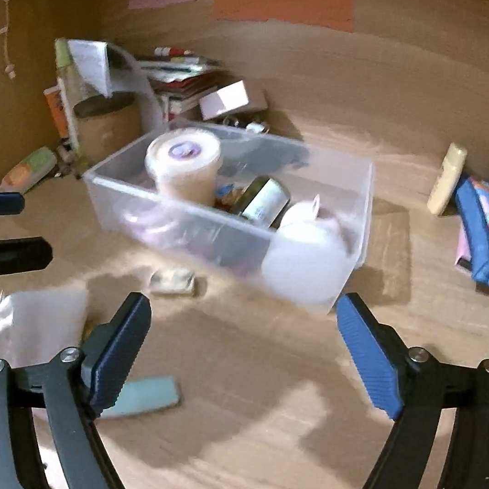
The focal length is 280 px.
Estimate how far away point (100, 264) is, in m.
0.256
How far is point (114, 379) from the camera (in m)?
0.070
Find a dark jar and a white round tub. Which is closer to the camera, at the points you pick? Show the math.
Dark jar: pixel (262, 202), depth ≈ 25.0 cm
White round tub: pixel (182, 167), depth ≈ 22.4 cm
Compare the depths: 22.4 < 25.0
Closer to the camera: white round tub
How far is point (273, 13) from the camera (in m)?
0.312
